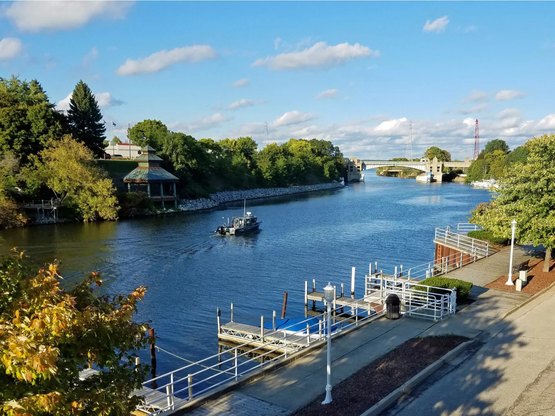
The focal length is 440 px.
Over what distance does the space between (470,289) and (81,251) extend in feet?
124

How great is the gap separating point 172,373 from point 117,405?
5893 mm

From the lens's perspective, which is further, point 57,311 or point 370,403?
point 370,403

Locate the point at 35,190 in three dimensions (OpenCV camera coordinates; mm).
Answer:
(-36916, -2677, 67938)

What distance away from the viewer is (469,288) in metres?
22.5

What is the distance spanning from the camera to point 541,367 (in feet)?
48.3

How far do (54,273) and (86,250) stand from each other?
42487mm

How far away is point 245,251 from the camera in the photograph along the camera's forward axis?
4812 centimetres

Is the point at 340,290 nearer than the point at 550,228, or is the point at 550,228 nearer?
the point at 550,228

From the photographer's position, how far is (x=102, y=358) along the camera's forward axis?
7383mm

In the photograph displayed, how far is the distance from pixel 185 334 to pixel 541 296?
19237mm

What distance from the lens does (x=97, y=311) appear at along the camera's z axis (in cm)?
742

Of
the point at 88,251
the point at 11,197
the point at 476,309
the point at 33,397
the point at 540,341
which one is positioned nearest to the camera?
the point at 33,397

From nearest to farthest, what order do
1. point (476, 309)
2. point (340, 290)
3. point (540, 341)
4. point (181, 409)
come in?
point (181, 409)
point (540, 341)
point (476, 309)
point (340, 290)

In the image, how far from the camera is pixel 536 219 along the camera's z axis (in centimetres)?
2695

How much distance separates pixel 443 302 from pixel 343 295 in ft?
36.1

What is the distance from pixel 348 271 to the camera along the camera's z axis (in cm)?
3903

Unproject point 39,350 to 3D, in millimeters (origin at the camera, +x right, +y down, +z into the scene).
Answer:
(-3172, 1897, 5922)

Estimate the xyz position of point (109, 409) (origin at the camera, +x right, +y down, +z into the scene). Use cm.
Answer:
(-269, 323, 711)

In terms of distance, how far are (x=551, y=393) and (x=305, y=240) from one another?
41.9 meters

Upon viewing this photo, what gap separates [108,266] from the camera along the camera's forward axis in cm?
4038

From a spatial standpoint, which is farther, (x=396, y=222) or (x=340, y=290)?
(x=396, y=222)

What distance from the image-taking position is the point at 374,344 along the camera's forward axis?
17062mm
